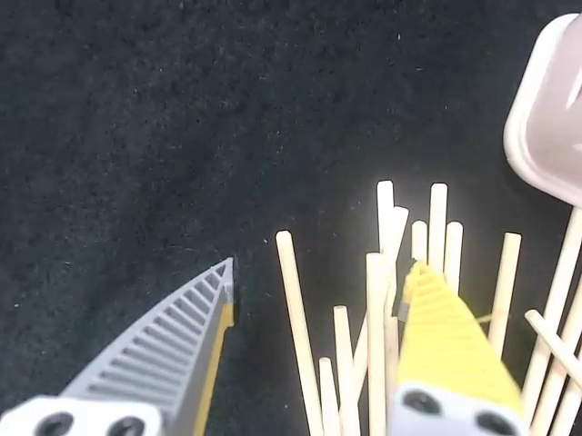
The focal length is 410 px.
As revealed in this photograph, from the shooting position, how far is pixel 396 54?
6.50 inches

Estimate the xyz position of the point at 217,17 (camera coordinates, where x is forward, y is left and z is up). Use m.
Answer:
(0.162, 0.025, 0.076)

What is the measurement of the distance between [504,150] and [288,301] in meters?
0.10

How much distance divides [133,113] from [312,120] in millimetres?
69

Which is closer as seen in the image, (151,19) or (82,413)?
(82,413)

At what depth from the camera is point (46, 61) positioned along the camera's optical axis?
158mm

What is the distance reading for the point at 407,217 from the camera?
16.2 centimetres

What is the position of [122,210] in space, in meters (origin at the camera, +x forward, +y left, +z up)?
(0.156, 0.060, 0.001)

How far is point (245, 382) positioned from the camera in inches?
6.13

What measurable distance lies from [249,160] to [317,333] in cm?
7.2

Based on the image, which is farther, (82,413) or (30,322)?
(30,322)

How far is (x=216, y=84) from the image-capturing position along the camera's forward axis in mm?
161

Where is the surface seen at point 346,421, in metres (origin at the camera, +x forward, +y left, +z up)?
(0.155, -0.025, -0.078)

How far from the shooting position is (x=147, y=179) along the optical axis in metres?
0.16

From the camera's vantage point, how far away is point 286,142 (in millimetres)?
161

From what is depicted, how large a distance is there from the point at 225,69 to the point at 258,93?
16 millimetres

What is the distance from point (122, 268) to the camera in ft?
0.51

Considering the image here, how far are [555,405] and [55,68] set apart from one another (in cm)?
23.2

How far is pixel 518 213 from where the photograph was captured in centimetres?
16.5

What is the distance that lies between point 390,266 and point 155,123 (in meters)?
0.11

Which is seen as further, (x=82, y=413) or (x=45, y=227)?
(x=45, y=227)
